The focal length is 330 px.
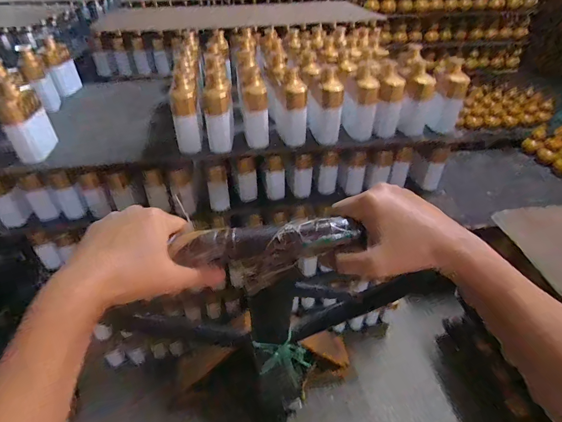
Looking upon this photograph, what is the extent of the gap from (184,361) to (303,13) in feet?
6.428

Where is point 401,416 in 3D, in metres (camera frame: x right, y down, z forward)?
(0.437, 0.745, 1.180)

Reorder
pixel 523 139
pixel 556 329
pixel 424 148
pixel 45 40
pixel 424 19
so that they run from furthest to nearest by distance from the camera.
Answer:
1. pixel 424 19
2. pixel 523 139
3. pixel 45 40
4. pixel 424 148
5. pixel 556 329

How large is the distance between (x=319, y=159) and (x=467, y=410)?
86.6 centimetres

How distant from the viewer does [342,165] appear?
2.827ft

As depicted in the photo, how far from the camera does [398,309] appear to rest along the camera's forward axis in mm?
1309

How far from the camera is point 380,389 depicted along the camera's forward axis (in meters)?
1.222

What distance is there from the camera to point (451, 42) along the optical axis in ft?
7.497

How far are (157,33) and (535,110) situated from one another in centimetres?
237.1

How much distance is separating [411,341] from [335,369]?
0.320m

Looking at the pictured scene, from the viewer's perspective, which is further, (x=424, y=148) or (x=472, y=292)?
(x=424, y=148)

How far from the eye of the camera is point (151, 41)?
1.245 m

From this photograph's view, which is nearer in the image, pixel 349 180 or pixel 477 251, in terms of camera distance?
pixel 477 251

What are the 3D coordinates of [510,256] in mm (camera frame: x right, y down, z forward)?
(684, 134, 971)

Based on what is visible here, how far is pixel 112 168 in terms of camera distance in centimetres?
80.0

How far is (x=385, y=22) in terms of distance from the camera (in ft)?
6.715

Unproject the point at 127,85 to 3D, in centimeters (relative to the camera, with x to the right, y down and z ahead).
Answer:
(-58.6, -47.9, 124.4)

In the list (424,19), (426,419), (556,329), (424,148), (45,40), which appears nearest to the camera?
(556,329)

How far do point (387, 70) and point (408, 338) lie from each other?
1012 mm

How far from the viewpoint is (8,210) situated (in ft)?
2.579

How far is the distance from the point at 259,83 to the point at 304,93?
0.101 metres

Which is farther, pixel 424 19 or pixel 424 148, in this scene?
pixel 424 19

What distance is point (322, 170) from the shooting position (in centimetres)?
86.6
